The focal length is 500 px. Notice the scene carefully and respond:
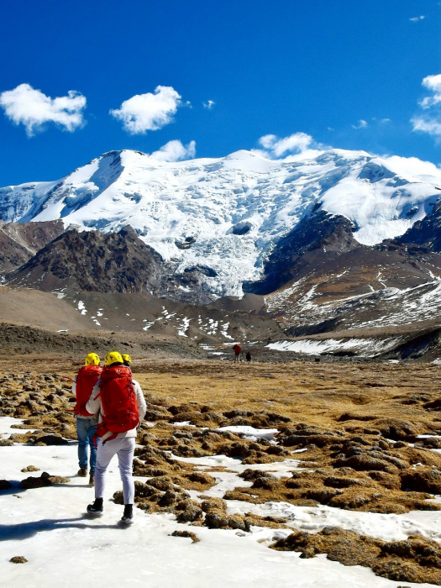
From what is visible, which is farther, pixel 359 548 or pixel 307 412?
pixel 307 412

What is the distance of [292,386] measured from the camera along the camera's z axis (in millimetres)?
40469

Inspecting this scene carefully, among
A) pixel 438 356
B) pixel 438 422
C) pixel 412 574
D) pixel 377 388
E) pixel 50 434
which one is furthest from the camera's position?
pixel 438 356

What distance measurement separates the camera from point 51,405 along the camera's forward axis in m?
22.8

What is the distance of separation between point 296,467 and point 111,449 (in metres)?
6.28

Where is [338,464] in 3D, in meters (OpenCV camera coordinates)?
(3.29, 4.75, 14.00)

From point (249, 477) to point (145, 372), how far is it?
4866 cm

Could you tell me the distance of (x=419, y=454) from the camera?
14938 mm

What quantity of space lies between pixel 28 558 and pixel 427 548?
615cm

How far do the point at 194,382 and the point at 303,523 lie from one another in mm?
35630

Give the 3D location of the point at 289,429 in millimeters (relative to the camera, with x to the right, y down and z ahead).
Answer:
(2621, 5163, 19188)

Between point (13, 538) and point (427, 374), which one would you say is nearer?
point (13, 538)

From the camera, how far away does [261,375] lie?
176ft

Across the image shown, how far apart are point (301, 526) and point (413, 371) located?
52.7 metres

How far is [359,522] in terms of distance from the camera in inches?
374

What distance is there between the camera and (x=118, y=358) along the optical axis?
1051cm

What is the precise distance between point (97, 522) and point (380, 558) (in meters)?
4.88

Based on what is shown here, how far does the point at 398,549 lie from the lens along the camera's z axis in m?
8.11

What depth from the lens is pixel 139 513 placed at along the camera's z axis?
31.9ft

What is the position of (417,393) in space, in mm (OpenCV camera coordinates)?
(12938, 6552, 33188)

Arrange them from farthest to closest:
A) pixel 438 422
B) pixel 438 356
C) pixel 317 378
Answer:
pixel 438 356, pixel 317 378, pixel 438 422

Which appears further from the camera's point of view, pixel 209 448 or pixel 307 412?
pixel 307 412

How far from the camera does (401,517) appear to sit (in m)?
9.83
